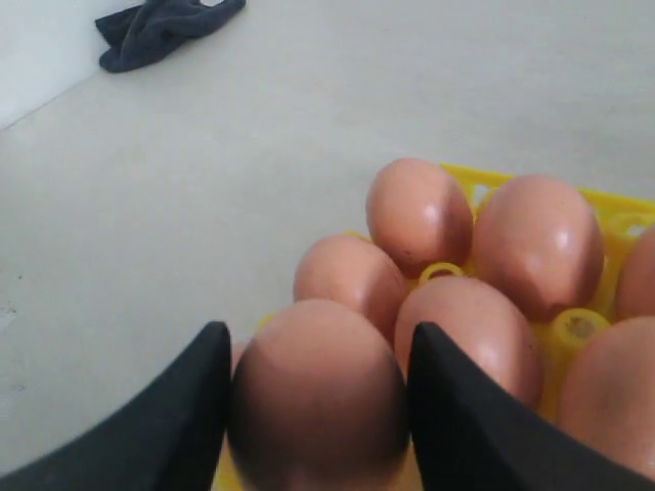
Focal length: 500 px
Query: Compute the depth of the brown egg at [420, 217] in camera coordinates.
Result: 18.9 cm.
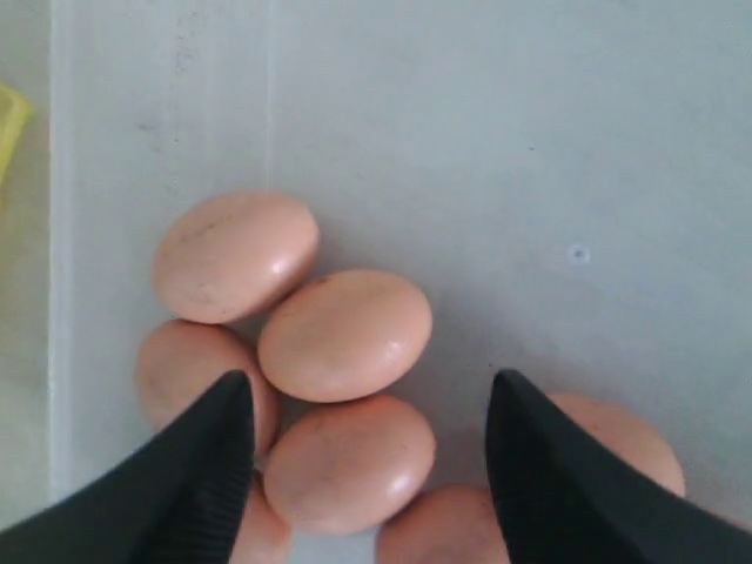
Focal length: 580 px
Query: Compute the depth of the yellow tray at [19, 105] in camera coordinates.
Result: 21.5 cm.
